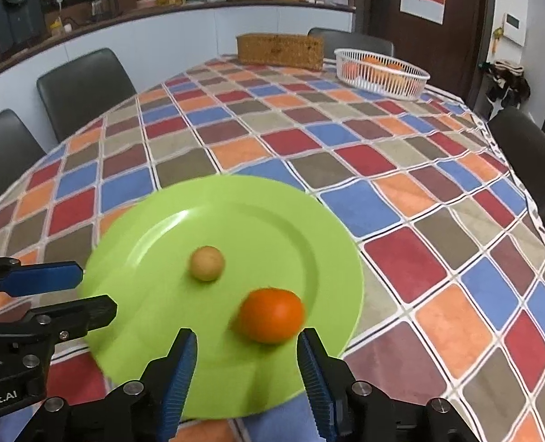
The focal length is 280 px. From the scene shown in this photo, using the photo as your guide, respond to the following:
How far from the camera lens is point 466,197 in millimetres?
318

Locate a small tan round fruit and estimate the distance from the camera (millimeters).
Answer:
[207, 263], 200 millimeters

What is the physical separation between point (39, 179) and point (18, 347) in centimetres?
41.3

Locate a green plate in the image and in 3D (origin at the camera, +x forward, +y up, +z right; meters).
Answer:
[152, 333], at (0.172, -0.078, -0.084)

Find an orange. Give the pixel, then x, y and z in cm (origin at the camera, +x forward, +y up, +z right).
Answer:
(271, 315), at (15.4, -5.4, 0.0)

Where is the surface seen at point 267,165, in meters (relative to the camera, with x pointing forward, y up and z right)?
(0.334, 0.067, -0.006)

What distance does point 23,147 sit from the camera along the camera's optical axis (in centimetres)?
55.6

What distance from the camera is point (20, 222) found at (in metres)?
0.267

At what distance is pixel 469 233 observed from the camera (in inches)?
10.58

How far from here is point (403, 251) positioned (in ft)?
0.799

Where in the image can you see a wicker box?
(279, 50)

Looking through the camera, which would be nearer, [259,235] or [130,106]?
[259,235]

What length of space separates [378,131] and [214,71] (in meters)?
0.526

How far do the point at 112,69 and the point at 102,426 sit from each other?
1202 millimetres

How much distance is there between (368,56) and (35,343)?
3.084ft

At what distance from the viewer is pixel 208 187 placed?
10.67 inches

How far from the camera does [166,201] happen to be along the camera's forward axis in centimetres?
25.7

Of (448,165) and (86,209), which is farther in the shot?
(448,165)

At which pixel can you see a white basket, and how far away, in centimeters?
(381, 72), 58.2 centimeters

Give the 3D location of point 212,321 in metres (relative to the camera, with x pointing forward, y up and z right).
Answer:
(0.184, -0.070, -0.042)

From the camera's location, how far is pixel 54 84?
670mm

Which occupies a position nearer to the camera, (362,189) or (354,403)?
(354,403)
